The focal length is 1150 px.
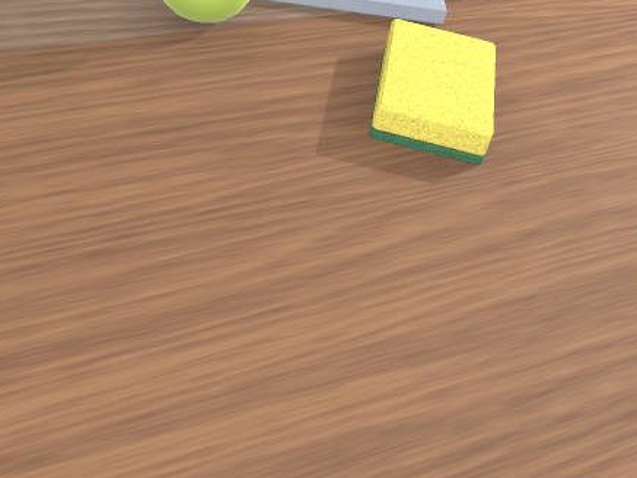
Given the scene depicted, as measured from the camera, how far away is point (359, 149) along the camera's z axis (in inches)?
26.50

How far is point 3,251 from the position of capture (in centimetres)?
54.9

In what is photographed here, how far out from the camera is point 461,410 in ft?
1.761

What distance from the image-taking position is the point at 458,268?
61.2 centimetres

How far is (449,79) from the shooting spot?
0.705m
